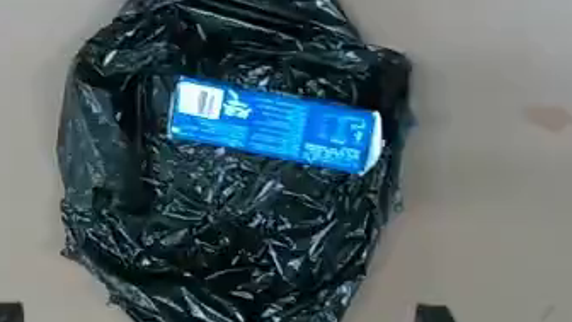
<question>how long is the blue pack actually, not in the image
A: 18.6 centimeters
B: 59.1 centimeters
C: 33.2 centimeters
D: 105.4 centimeters</question>
<answer>A: 18.6 centimeters</answer>
<question>Depth to the black bag, please.
A: 30.1 centimeters
B: 65.6 centimeters</question>
<answer>B: 65.6 centimeters</answer>
<question>Can I get the width of the black bag?
A: 68.8 centimeters
B: 15.6 centimeters
C: 32.7 centimeters</question>
<answer>C: 32.7 centimeters</answer>
<question>How wide is the blue pack where the fingers would close on it?
A: 1.6 centimeters
B: 5.5 centimeters
C: 3.0 centimeters</question>
<answer>B: 5.5 centimeters</answer>
